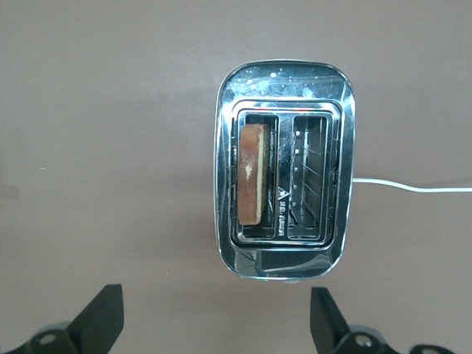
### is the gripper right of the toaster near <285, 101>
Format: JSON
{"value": false}

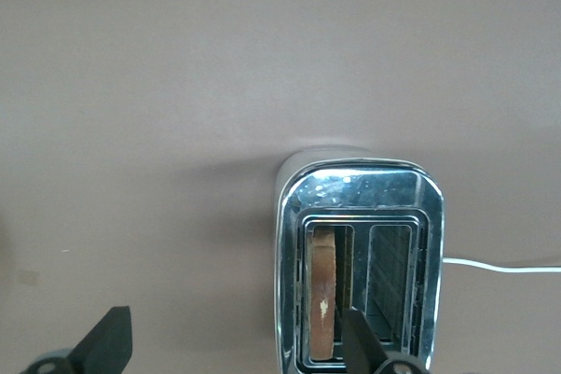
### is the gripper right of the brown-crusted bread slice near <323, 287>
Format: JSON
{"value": false}

